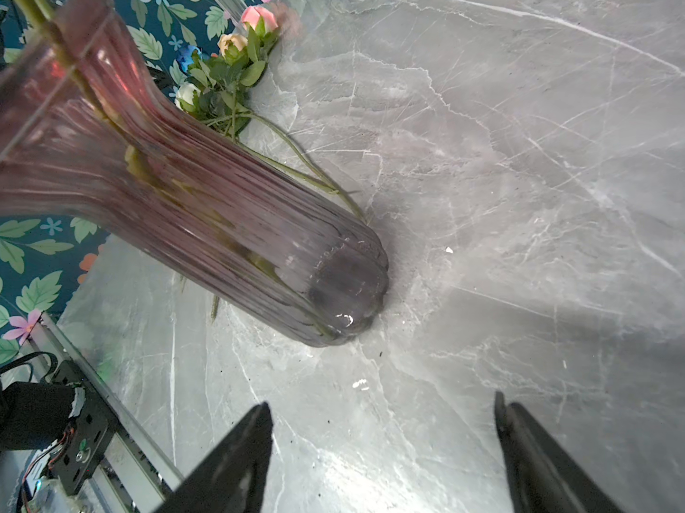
The distance from the camera to point column 207, row 51 is 781mm.
The range from the camera to point column 249, row 176 is 167mm.
The depth gap between point column 424, row 288 and the farther point column 218, row 352 is 106mm.
From where the picture was taken, point column 288, row 98 is about 466mm away.
The z-distance from the camera to point column 265, row 382 is 291mm.
The distance from the camera to point column 467, row 308 is 211mm.
The vector from point column 424, row 288 to point column 218, row 352 has a length of 223mm.
